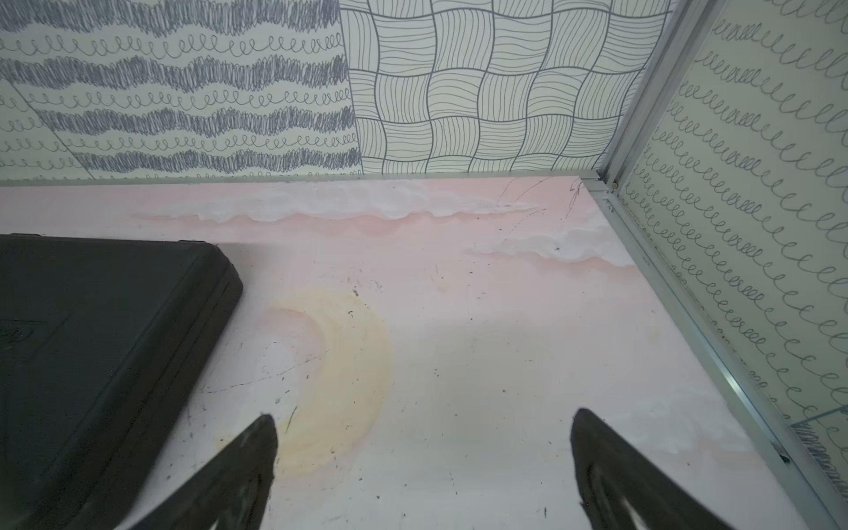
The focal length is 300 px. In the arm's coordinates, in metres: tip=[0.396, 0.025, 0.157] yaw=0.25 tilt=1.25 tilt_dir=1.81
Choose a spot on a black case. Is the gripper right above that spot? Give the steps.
Black case: pixel (116, 313)
Spot straight below the gripper: (417, 505)
Offset right in the image ≈ -0.213 m
Offset up in the image ≈ 0.090 m
Image right, in the arm's axes = (cos(yaw), sin(yaw)) = (cos(0.25), sin(0.25)) = (0.969, 0.247)
Image up, in the arm's axes = (-sin(yaw), cos(yaw)) = (-0.247, 0.969)
Move = offset right * image right + offset up * image up = -0.213 * (0.969, 0.247) + 0.090 * (-0.247, 0.969) = (-0.229, 0.035) m
Target = tip + move = (0.396, 0.025) + (-0.229, 0.035) = (0.167, 0.060) m
Length of the move = sqrt((-0.229)^2 + 0.035^2) = 0.232 m
Lined up (within 0.02 m)? 0.232 >= 0.02, so no
